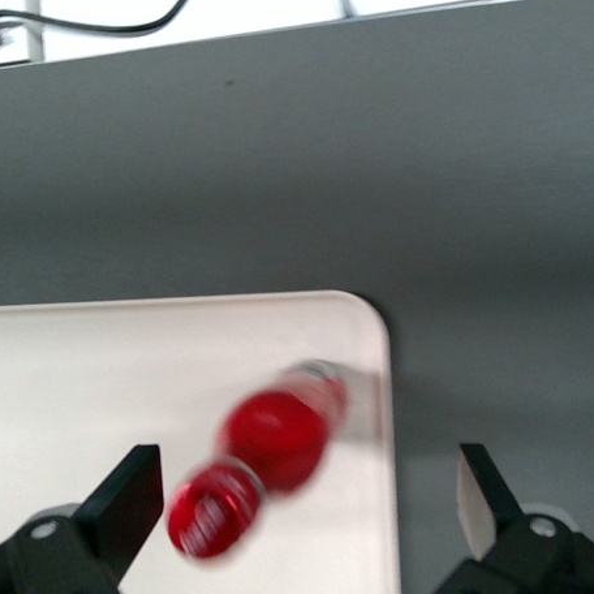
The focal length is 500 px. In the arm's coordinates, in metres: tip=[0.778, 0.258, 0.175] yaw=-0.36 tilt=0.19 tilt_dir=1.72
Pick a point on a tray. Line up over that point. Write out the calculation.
Tray: at (70, 400)
Spot straight below the gripper: (349, 372)
Error right in the image ~ -0.198 m
Error up in the image ~ -0.019 m
Image right, in the arm's axes = (cos(yaw), sin(yaw)) = (cos(-0.36), sin(-0.36)) = (0.936, -0.352)
Image up, in the arm's axes = (-sin(yaw), cos(yaw)) = (0.352, 0.936)
Move = error right * image right + error up * image up = -0.198 * (0.936, -0.352) + (-0.019) * (0.352, 0.936) = (-0.192, 0.052) m
New position = tip + move = (0.778, 0.258) + (-0.192, 0.052) = (0.586, 0.310) m
Length of the move = sqrt((-0.192)**2 + 0.052**2) = 0.199 m
Lined up already (within 0.02 m)? 0.199 >= 0.02, so no
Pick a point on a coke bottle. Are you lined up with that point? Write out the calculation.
Coke bottle: at (262, 457)
Spot straight below the gripper: (349, 372)
Error right in the image ~ -0.025 m
Error up in the image ~ -0.016 m
Image right, in the arm's axes = (cos(yaw), sin(yaw)) = (cos(-0.36), sin(-0.36)) = (0.936, -0.352)
Image up, in the arm's axes = (-sin(yaw), cos(yaw)) = (0.352, 0.936)
Move = error right * image right + error up * image up = -0.025 * (0.936, -0.352) + (-0.016) * (0.352, 0.936) = (-0.029, -0.006) m
New position = tip + move = (0.778, 0.258) + (-0.029, -0.006) = (0.749, 0.252) m
Length of the move = sqrt((-0.029)**2 + (-0.006)**2) = 0.030 m
Lined up (within 0.02 m)? 0.030 >= 0.02, so no
